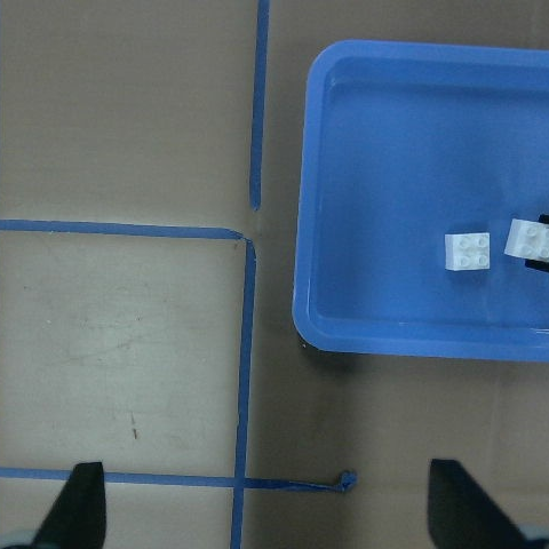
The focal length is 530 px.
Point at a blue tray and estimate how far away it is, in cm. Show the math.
Location: (432, 140)
Opposite edges: (441, 355), (455, 46)
Size in pixels = sqrt((455 - 441)**2 + (355 - 46)**2) = 309 px
Physical size ~ 26.2 cm
Distance from the camera = focal length * physical size / size in pixels = 530 * 26.2 / 309 = 44.9 cm
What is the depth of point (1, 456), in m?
0.511
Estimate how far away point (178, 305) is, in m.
0.495
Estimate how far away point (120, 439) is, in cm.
50.8
